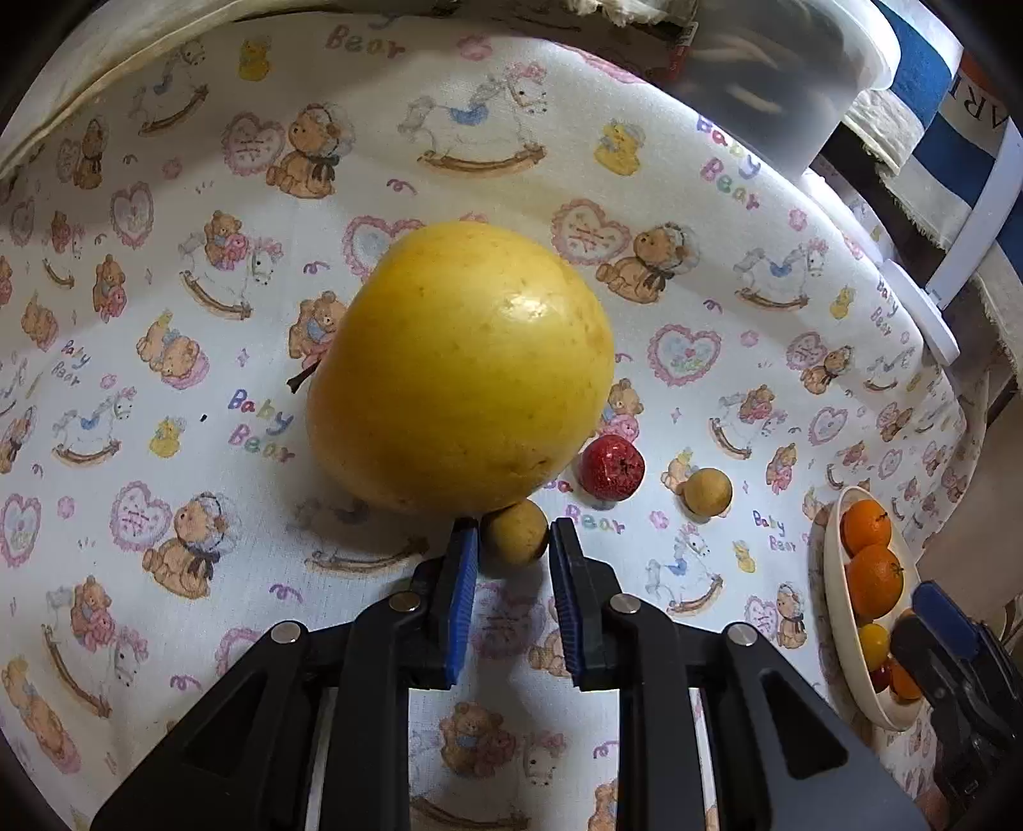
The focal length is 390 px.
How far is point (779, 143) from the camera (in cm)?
9.7
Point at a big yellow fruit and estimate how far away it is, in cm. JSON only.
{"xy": [467, 371], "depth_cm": 7.4}
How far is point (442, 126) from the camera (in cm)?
9.6
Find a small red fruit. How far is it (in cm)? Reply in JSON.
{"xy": [612, 468], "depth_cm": 14.8}
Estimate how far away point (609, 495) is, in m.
0.151
